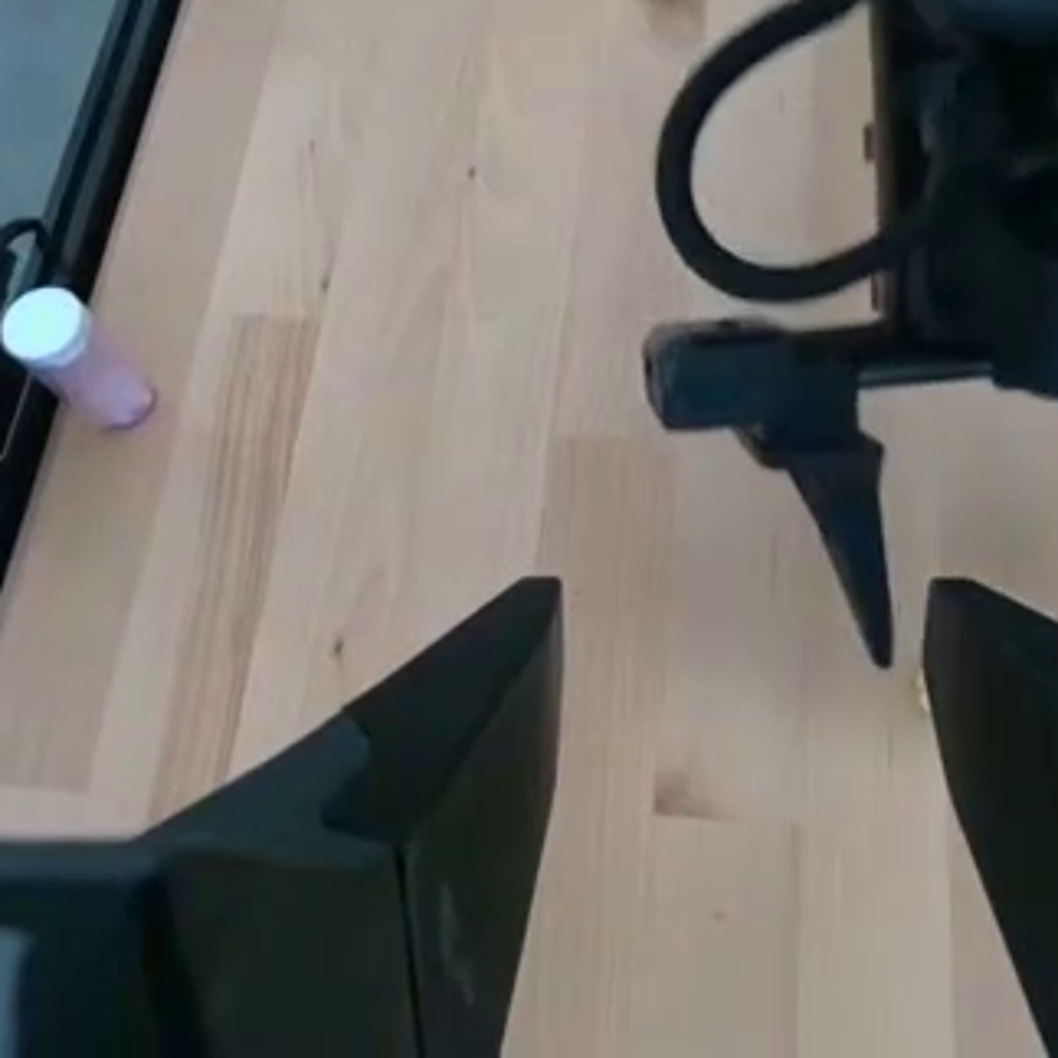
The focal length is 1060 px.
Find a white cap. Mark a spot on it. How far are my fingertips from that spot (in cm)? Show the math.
Where the fingertips would meet: pixel (738, 632), depth ~ 10.9 cm
White cap: pixel (40, 319), depth ~ 34.3 cm
Ahead = object depth - fingertip depth = 34.3 - 10.9 = 23.4 cm
Right of the fingertips ~ -20.4 cm
Down from the fingertips ~ -6.1 cm
Straight-line distance = sqrt(ahead**2 + right**2 + down**2) = sqrt(23.4**2 + (-20.4)**2 + (-6.1)**2) = 31.6 cm
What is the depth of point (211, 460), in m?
0.391
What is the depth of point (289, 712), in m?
0.355
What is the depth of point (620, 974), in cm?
32.3
